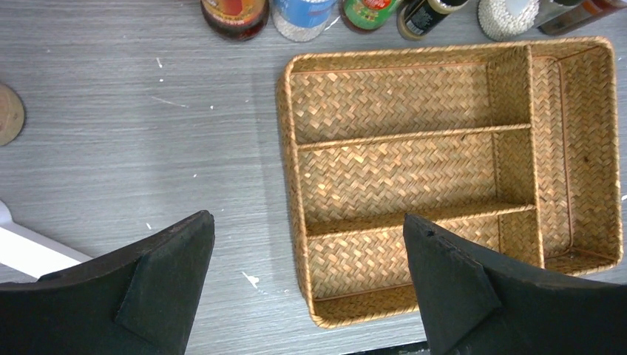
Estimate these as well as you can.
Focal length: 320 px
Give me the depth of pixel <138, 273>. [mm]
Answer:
Estimated at 85mm.
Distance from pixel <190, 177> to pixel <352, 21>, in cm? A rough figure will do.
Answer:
Best guess: 23cm.
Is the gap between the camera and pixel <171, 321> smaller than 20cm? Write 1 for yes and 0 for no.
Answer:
1
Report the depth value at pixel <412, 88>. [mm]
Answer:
That's 364mm.
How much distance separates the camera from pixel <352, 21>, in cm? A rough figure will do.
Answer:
The camera is 33cm from pixel <352, 21>.
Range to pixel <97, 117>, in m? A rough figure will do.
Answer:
Pixel <97, 117> sits about 0.32m away.
